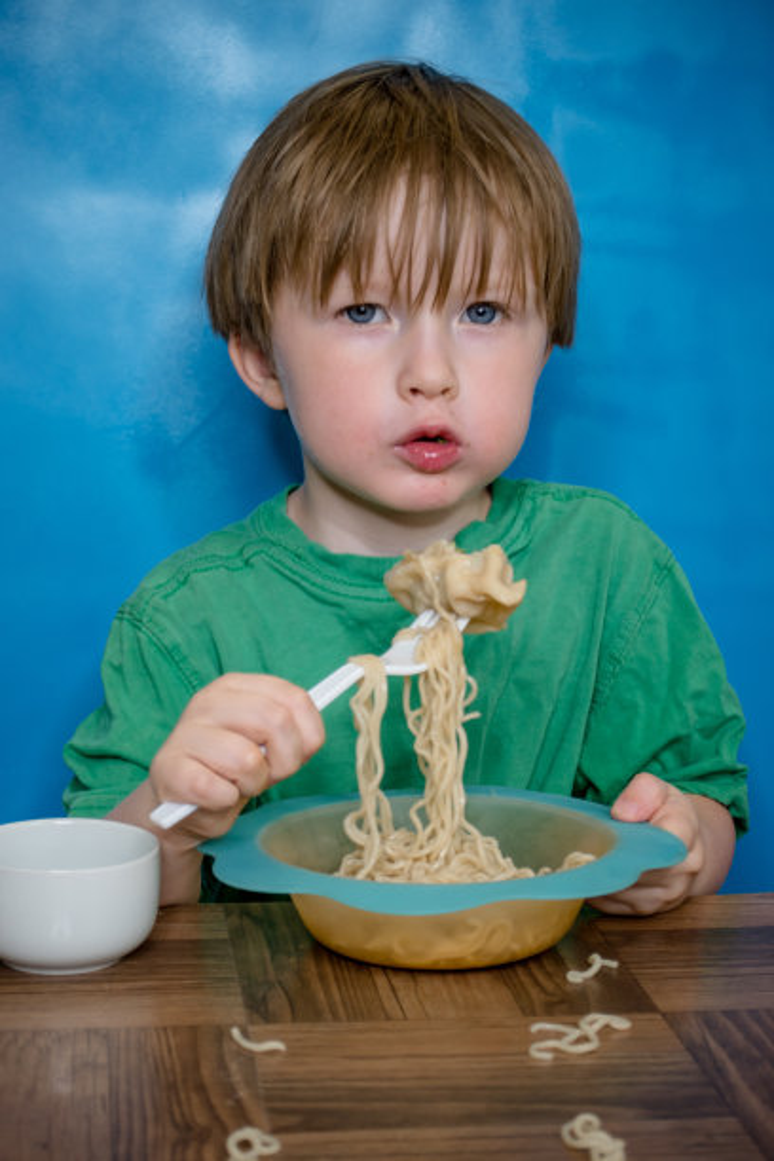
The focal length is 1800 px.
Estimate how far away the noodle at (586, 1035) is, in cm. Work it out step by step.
Endpoints: (529, 1043), (631, 1027)
True span ≈ 2.8 cm
Span in pixels = sqrt((631 - 529)^2 + (1043 - 1027)^2) = 103 px
Depth = focal length * true span / span in pixels = 1800 * 2.8 / 103 = 48.9 cm
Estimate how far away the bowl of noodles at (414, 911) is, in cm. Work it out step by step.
Endpoints: (214, 878), (684, 854)
True span ≈ 14.0 cm
Span in pixels = sqrt((684 - 214)^2 + (878 - 854)^2) = 471 px
Depth = focal length * true span / span in pixels = 1800 * 14.0 / 471 = 53.5 cm
